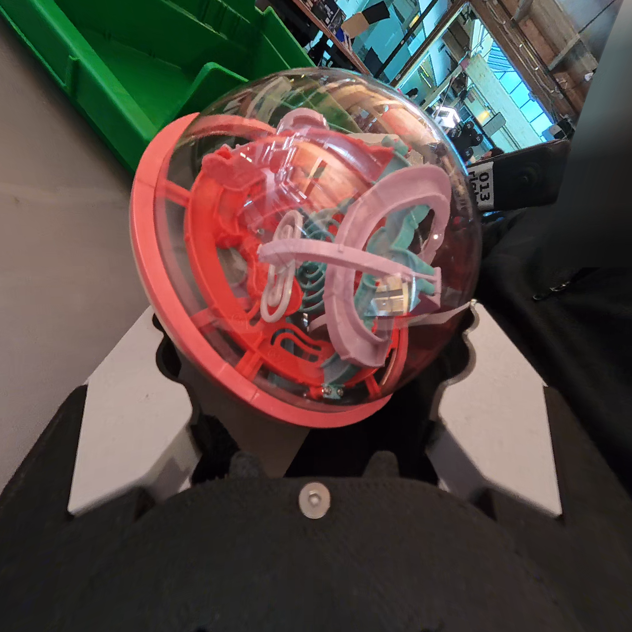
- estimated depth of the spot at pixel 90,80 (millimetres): 151
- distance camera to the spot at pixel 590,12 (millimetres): 2688
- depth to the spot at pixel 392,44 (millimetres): 4370
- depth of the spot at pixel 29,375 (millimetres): 110
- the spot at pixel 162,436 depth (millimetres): 64
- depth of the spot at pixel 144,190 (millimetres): 86
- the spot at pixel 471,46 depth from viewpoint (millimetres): 4945
